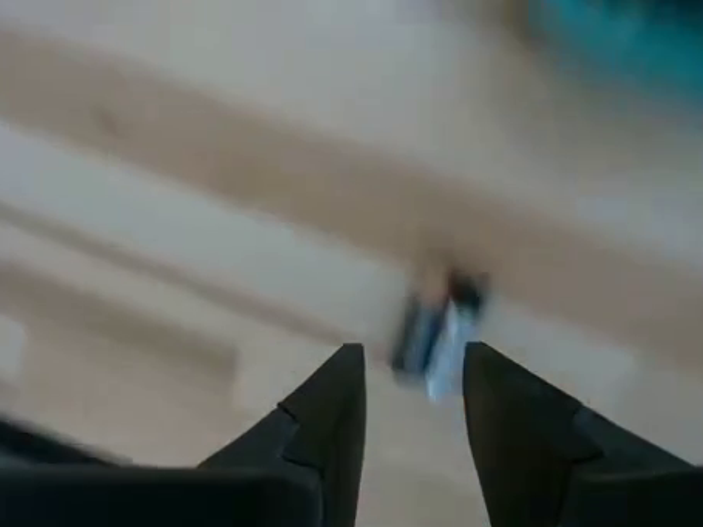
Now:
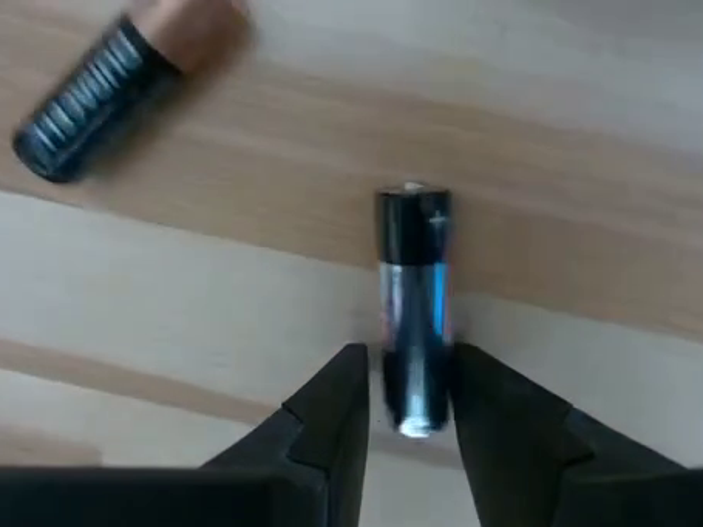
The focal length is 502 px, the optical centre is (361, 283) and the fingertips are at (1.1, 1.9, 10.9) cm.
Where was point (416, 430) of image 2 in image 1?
[440, 391]
